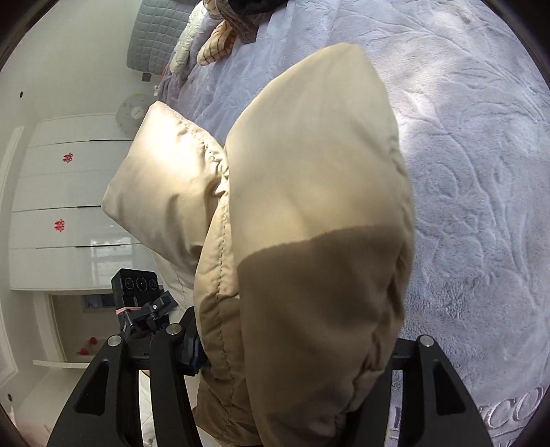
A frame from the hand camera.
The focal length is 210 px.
> What's the depth to point (96, 162)?
(1) 1.48 m
(2) 0.74 m
1
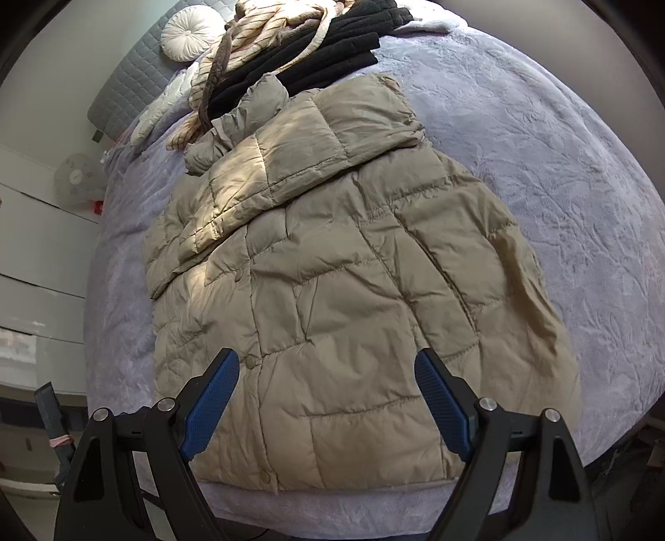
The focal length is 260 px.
> What's the depth to point (172, 284)?
(1) 0.36 m
(2) 0.22 m
(3) 0.13 m
1
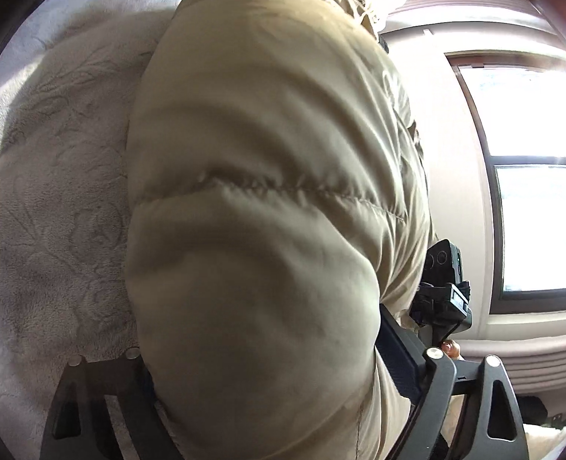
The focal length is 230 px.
> What's the depth to point (432, 111)?
(1) 1.21 m
(2) 0.75 m
(3) 0.47 m
2
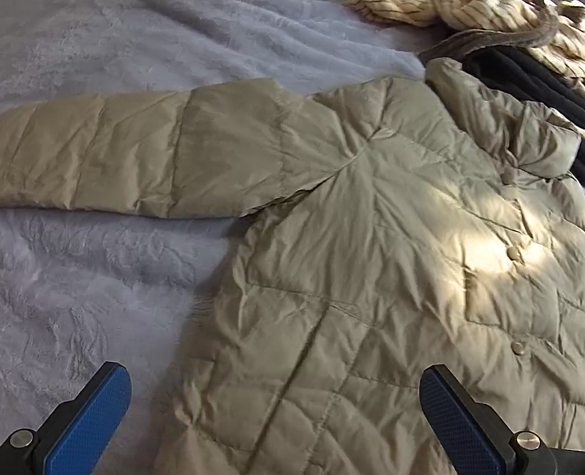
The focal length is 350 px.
> What's the depth to point (376, 164)?
(1) 0.55 m
(2) 0.30 m
2
